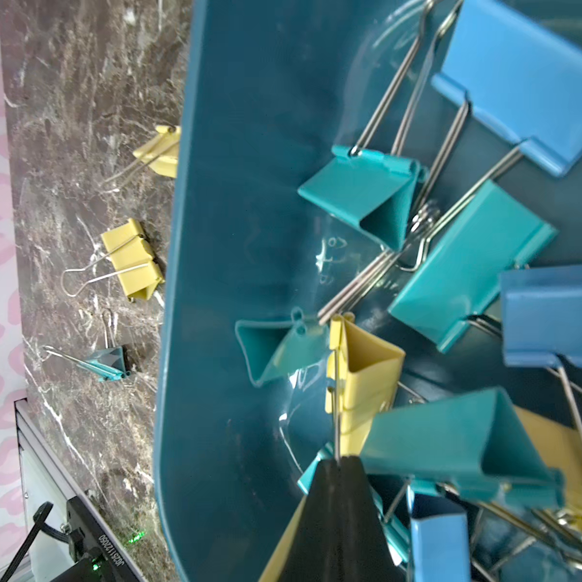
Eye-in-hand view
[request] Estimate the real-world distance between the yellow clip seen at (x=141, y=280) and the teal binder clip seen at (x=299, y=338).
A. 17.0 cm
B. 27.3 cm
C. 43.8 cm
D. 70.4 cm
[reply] A. 17.0 cm
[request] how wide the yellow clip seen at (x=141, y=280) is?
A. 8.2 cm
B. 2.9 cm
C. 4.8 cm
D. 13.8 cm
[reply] B. 2.9 cm
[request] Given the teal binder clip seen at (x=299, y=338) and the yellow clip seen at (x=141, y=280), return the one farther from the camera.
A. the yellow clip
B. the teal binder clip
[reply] A. the yellow clip
